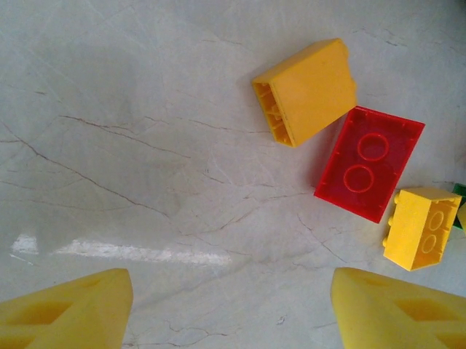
Give me the in-plane correction for aiming the gripper at the red lego located at column 376, row 142.
Answer:
67 millimetres to the right / 29 millimetres up
Tell me whether the jaws would still fall short of the yellow-orange lego located at column 308, row 90 once pushed 100 millimetres along their axis. Write 1 for yes and 0 for no.
Answer:
0
Relative to the gripper's current aim, how far over and up or down is the yellow-orange lego located at column 308, row 90?
Answer:
32 millimetres to the right / 52 millimetres up
Along the approach direction, how far must the gripper still advance to reach the red lego located at column 376, row 142?
Answer:
56 millimetres
